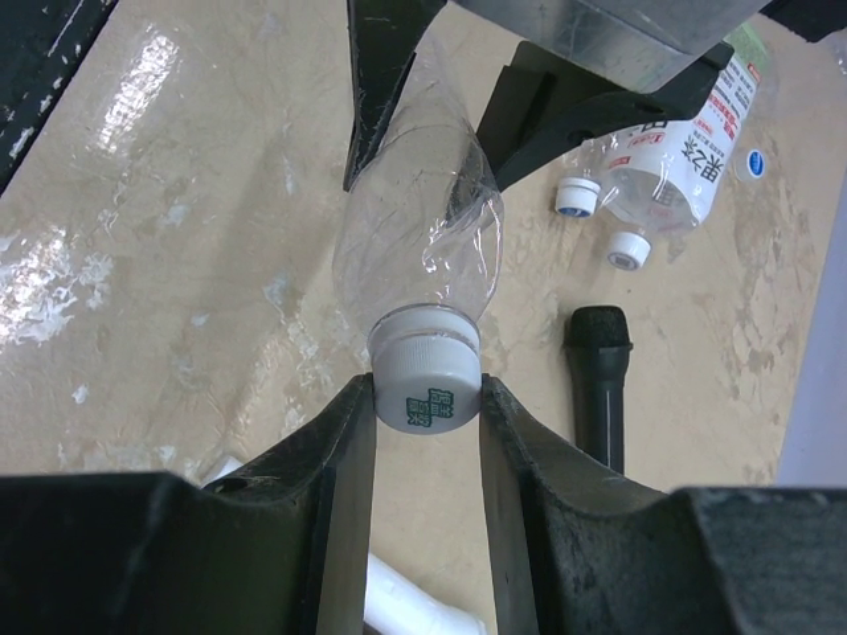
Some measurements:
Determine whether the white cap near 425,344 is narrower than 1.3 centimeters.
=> No.
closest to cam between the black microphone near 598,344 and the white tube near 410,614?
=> The white tube is closest.
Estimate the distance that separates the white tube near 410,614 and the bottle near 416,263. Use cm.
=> Best guess: 25.5 centimeters.
